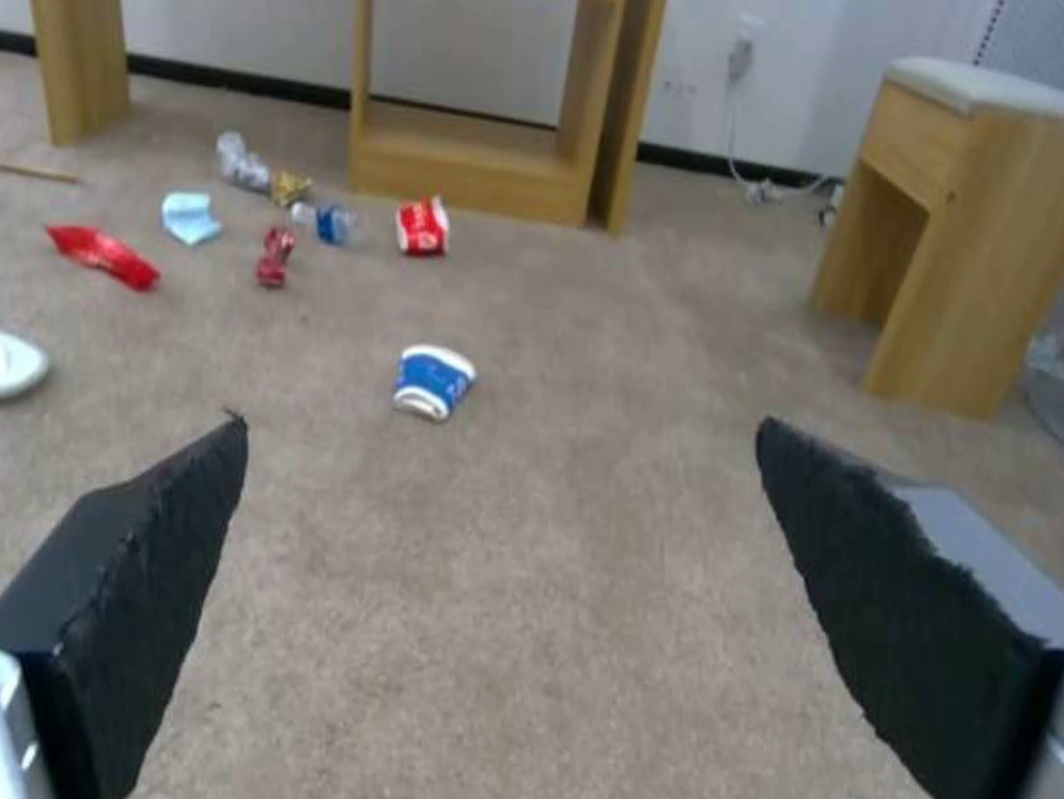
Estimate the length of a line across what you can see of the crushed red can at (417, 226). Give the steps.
Actual size ~ 11.0 cm
Edges: (397, 226), (449, 226)
Size in the image = 449 - 397 = 52 px
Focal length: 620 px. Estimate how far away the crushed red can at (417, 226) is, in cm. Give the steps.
Depth = focal length * actual size / size in the image = 620 * 11.0 / 52 = 131.2 cm
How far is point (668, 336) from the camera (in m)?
1.196
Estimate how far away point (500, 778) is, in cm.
54.2
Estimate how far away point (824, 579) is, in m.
0.106
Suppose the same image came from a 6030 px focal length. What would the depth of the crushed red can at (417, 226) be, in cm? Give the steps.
Depth = focal length * actual size / size in the image = 6030 * 11.0 / 52 = 1275.6 cm
